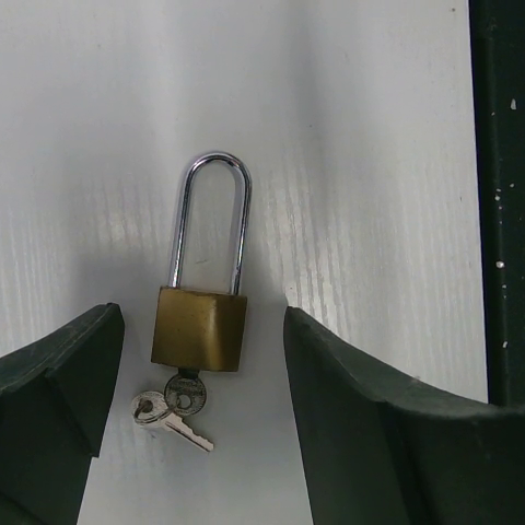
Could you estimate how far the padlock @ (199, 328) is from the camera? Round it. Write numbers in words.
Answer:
Fourteen centimetres
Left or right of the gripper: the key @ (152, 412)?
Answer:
Left
